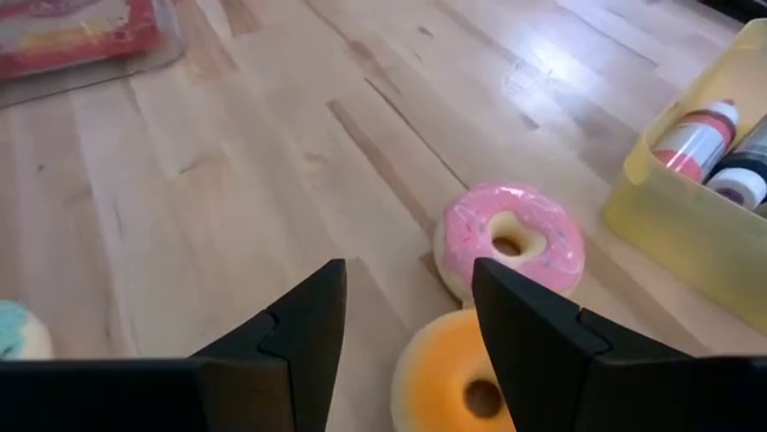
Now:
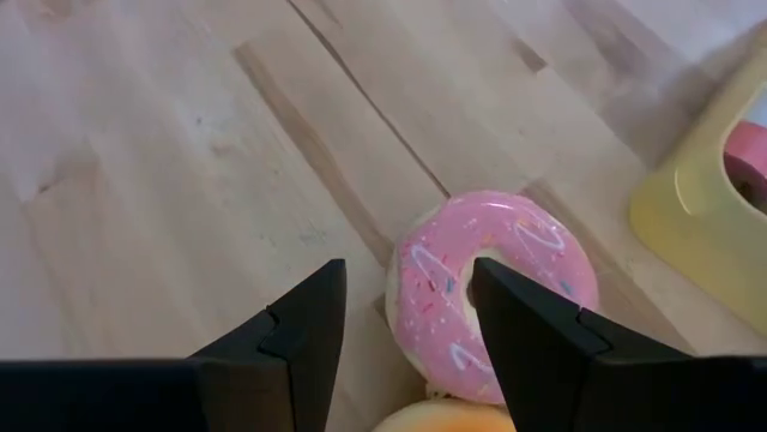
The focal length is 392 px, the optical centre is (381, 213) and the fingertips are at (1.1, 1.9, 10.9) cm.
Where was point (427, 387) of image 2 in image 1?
[463, 304]
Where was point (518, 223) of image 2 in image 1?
[526, 197]
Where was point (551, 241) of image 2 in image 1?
[550, 208]
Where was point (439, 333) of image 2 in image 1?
[475, 253]
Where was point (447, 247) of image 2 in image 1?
[479, 206]
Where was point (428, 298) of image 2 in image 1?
[466, 234]
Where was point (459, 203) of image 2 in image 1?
[484, 185]
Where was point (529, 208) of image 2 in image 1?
[533, 192]
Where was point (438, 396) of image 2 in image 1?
[470, 313]
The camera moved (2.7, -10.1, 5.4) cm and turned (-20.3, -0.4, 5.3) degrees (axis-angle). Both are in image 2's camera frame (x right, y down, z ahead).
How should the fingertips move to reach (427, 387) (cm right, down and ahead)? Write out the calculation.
Same point in image 1: (463, 304)
Lens distortion: small
Corrected for the turn = (463, 304) rotated by (20.3, 0.4, -5.3) degrees = (466, 155)
Disparity in y = 155 - 387 = -232 px
Pixels from centre = 155 - 213 = -58 px
Depth = (focal length * move down - pixels from centre * move ahead) / disparity = (392 * (-10.1) - (-58) * 5.4) / (-232) = (-3959.2 - (-313.2)) / (-232) = -3646 / (-232) = 15.7 cm
Right of the camera = (x - centre x) * depth / focal length = (427 - 381) * 15.7 / 392 = 1.8 cm
Down from the camera = (y - centre y) * depth / focal length = (387 - 213) * 15.7 / 392 = 7.0 cm
Offset = (right, down, depth) - fingertips = (1.8, 7.0, 15.7) - (1.1, 1.9, 10.9) = (0.7, 5.1, 4.8) cm
Between the fingers? no
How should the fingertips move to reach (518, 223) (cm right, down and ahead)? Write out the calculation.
Same point in image 1: (526, 197)
Lens distortion: small
Corrected for the turn = (526, 197) rotated by (20.3, 0.4, -5.3) degrees = (533, 34)
Disparity in y = 34 - 223 = -189 px
Pixels from centre = 34 - 213 = -179 px
Depth = (focal length * move down - pixels from centre * move ahead) / disparity = (392 * (-10.1) - (-179) * 5.4) / (-189) = (-3959.2 - (-966.6)) / (-189) = -2992.6 / (-189) = 15.8 cm
Right of the camera = (x - centre x) * depth / focal length = (518 - 381) * 15.8 / 392 = 5.5 cm
Down from the camera = (y - centre y) * depth / focal length = (223 - 213) * 15.8 / 392 = 0.4 cm
Offset = (right, down, depth) - fingertips = (5.5, 0.4, 15.8) - (1.1, 1.9, 10.9) = (4.4, -1.5, 4.9) cm
Between the fingers? no
